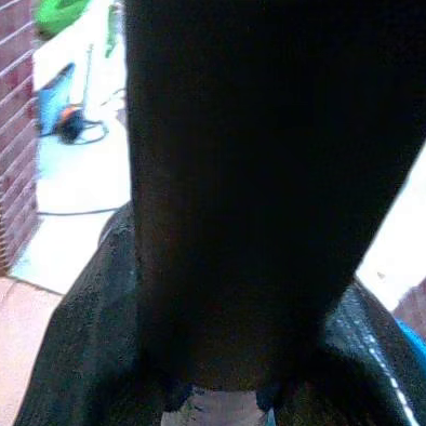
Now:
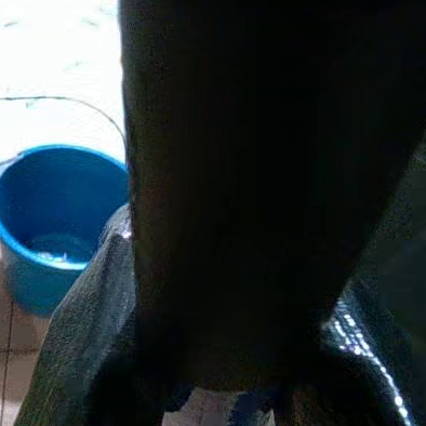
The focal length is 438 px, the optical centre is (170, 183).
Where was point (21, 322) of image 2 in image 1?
out of view
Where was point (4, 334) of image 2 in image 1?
out of view
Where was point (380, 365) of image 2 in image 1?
on the gripper
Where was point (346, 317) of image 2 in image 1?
on the gripper
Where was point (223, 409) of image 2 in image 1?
on the gripper
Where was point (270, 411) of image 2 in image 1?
on the gripper
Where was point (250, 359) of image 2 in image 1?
on the gripper
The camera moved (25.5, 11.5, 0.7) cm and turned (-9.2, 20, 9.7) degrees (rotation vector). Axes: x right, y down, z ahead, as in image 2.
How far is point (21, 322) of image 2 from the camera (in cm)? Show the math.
Same point in image 1: out of view, so can't triangulate
Depth ≈ 86.8 cm
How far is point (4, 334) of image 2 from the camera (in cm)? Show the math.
Same point in image 1: out of view, so can't triangulate
Depth ≈ 84.5 cm
